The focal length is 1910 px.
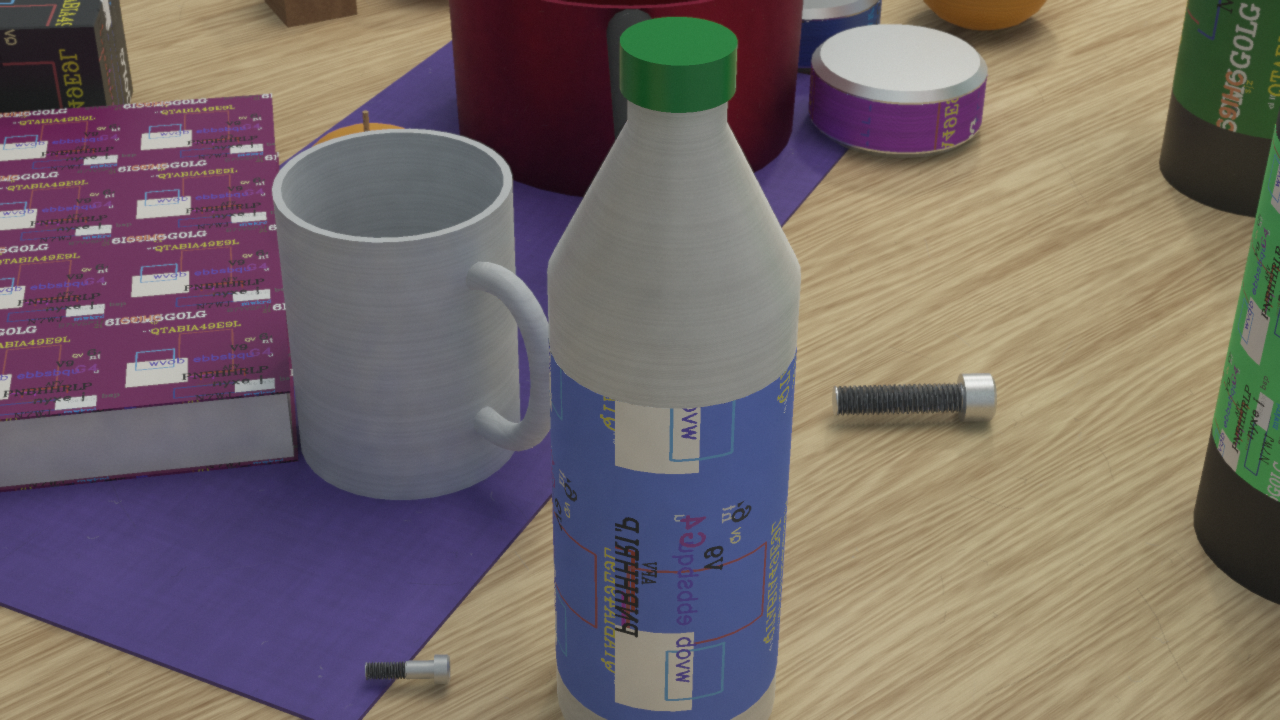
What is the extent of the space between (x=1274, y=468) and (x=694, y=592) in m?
0.21

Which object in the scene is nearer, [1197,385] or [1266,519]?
[1266,519]

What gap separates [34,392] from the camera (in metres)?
0.69

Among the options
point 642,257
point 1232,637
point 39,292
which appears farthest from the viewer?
point 39,292

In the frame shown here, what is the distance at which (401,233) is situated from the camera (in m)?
0.72

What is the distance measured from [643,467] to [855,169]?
1.367ft

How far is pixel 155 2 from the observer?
1064 millimetres

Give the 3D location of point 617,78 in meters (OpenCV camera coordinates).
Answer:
(-0.009, -0.107, 0.728)

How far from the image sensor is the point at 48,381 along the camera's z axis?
691mm

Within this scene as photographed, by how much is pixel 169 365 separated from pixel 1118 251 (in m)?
0.41

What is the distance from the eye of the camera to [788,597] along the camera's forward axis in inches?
25.43

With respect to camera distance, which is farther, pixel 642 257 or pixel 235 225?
pixel 235 225

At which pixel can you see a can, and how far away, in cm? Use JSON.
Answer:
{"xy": [897, 90], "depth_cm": 89.1}

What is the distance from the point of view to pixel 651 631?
1.803 ft

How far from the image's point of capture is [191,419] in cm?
68.9

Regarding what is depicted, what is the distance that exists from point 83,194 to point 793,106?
0.33 meters

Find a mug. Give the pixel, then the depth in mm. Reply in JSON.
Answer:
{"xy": [407, 313], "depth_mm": 643}

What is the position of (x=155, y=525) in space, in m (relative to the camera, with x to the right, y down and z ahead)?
(-0.171, 0.058, 0.673)

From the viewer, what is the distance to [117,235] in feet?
2.56
